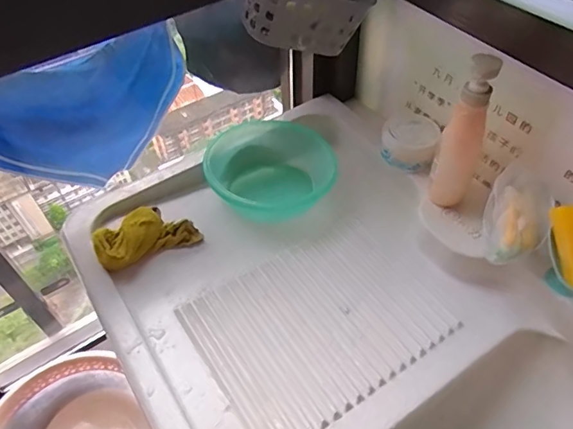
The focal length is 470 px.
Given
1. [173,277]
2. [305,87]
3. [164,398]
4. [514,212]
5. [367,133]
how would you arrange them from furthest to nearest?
[305,87]
[367,133]
[173,277]
[514,212]
[164,398]

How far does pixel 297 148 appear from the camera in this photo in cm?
92.4

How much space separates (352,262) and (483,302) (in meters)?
0.20

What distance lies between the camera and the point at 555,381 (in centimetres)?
70.0

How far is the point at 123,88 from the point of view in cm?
94.3

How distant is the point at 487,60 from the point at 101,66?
676mm

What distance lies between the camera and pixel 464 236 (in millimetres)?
744

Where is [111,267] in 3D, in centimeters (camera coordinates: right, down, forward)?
(-26.1, 7.9, 70.2)

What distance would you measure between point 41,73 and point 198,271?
45.1 centimetres

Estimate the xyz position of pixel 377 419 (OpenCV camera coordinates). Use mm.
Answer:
(114, 256, 591)

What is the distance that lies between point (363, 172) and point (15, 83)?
0.61 m

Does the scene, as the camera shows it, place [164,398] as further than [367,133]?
No

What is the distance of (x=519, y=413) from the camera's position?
2.323 feet

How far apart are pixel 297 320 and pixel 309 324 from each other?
0.02 m

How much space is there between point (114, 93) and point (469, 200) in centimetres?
69.8

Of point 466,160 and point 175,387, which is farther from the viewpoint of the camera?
point 466,160

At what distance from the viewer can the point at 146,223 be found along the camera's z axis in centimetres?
74.3

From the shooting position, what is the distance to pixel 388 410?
59.8cm

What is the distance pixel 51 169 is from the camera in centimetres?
95.3

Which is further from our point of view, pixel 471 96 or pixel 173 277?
pixel 173 277

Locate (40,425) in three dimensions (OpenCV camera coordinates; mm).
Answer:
(-554, 475, 1062)

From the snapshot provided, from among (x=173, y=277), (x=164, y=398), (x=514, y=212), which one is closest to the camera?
(x=164, y=398)

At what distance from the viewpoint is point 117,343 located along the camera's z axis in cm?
62.1
